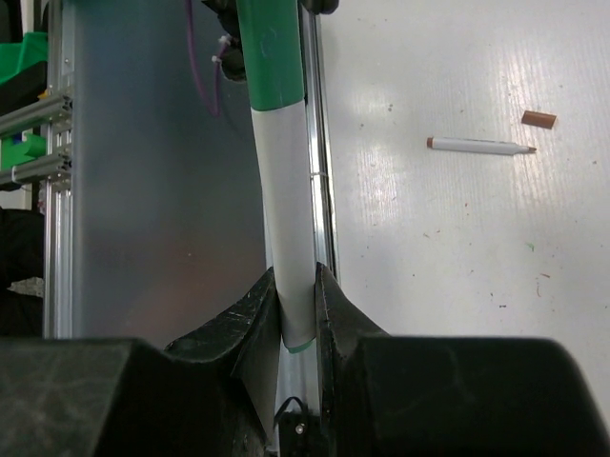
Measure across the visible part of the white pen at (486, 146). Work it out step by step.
Actual size ≈ 11.3 cm
Edge pixels: (427, 142), (535, 150)
Apparent size = sqrt((535 - 427)^2 + (150 - 142)^2) = 108 px
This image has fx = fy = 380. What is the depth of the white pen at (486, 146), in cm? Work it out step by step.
Distance from the camera = focal length * actual size / apparent size = 380 * 11.3 / 108 = 39.8 cm
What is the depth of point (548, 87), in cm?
39.6
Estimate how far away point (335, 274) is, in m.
0.47
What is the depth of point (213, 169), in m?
0.57
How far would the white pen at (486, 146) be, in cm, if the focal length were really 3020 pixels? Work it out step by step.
Distance from the camera = focal length * actual size / apparent size = 3020 * 11.3 / 108 = 316.0 cm
